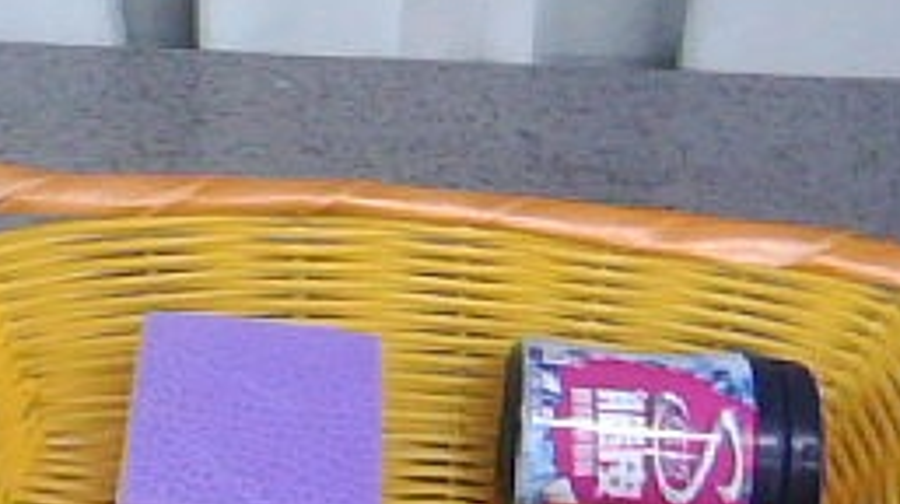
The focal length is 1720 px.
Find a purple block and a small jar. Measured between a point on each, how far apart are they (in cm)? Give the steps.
Purple block: at (250, 449), depth ≈ 40.1 cm
Small jar: at (656, 439), depth ≈ 43.9 cm
Gap across the image ≈ 10.2 cm
Depth gap = 43.9 - 40.1 = 3.8 cm
Distance = √(gap across the image² + depth gap²) = √(10.2² + 3.8²) = 10.9 cm
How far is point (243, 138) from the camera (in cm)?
60.6
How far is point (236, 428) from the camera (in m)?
0.405
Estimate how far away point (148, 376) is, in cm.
41.2
